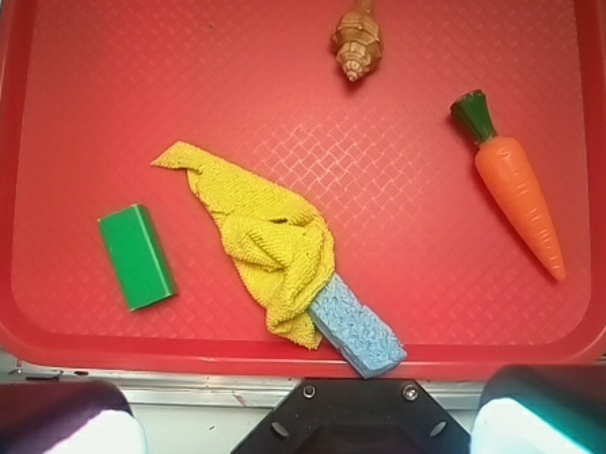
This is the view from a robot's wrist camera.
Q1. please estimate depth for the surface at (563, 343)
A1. 0.271 meters

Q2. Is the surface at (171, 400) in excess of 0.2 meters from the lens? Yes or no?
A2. yes

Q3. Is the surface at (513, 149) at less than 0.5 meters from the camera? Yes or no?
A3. yes

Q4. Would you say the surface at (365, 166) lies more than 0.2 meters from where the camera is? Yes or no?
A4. yes

